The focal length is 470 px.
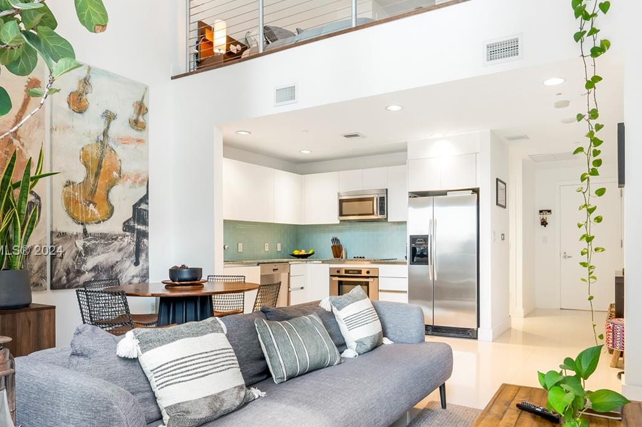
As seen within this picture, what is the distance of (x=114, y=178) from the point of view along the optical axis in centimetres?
468

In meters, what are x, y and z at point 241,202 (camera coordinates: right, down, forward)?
(-1.00, -0.12, 6.14)

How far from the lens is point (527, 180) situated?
24.0ft

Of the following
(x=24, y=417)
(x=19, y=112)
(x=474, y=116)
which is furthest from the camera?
(x=474, y=116)

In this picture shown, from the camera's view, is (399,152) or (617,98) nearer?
(617,98)

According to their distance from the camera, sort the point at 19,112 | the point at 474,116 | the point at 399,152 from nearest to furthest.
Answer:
1. the point at 19,112
2. the point at 474,116
3. the point at 399,152

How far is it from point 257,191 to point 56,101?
2.68 m

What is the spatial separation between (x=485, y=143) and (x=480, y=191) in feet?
1.81

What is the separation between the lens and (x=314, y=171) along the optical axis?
7574mm

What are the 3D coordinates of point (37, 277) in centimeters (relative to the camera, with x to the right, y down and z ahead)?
(-229, 53, 399)

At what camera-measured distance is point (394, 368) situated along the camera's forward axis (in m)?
2.56

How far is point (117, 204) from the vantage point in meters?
4.70

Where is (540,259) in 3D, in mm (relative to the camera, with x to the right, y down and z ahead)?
(3841, 817, 7853)

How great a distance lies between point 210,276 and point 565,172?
20.2 ft

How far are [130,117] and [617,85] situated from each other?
441cm

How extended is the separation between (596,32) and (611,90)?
89 centimetres

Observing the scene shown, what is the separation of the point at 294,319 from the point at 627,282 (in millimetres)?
2264

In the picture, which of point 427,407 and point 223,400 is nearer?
point 223,400

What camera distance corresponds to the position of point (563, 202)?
770cm

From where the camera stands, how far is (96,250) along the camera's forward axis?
14.6 ft

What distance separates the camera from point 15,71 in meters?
1.76

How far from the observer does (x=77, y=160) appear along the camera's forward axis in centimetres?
435

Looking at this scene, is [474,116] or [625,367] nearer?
[625,367]
